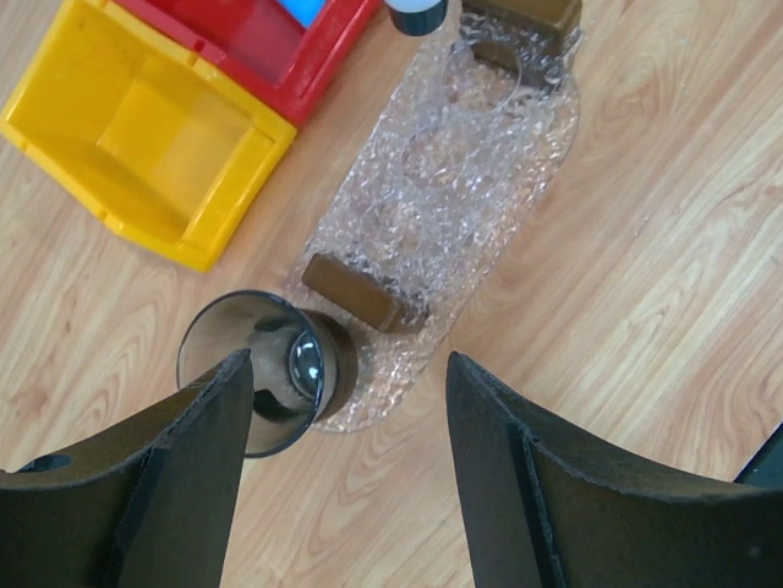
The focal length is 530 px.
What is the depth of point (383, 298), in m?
0.27
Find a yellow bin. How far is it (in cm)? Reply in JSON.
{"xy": [136, 123], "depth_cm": 43.0}
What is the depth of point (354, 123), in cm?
37.2
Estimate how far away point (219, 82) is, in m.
0.33
